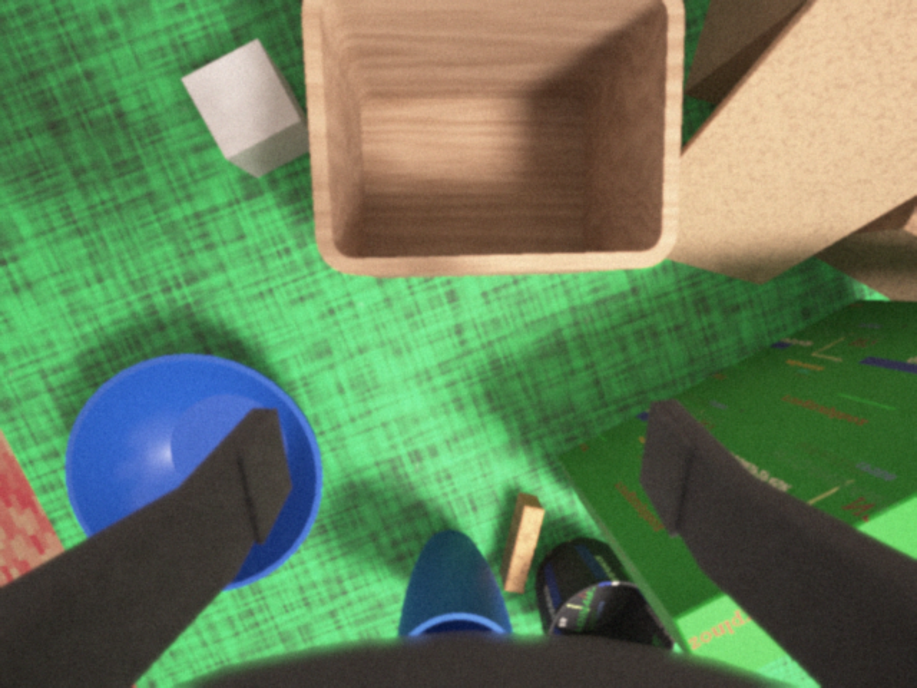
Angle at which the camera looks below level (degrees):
82°
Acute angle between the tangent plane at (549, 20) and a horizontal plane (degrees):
90°
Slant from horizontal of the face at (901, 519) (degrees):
0°
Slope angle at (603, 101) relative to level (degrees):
90°
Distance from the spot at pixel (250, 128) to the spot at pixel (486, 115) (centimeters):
12.1 centimetres
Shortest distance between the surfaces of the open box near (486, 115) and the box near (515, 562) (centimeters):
13.3 centimetres
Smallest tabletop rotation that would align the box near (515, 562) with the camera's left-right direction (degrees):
78°
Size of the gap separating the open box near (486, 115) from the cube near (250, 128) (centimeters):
1.8 centimetres
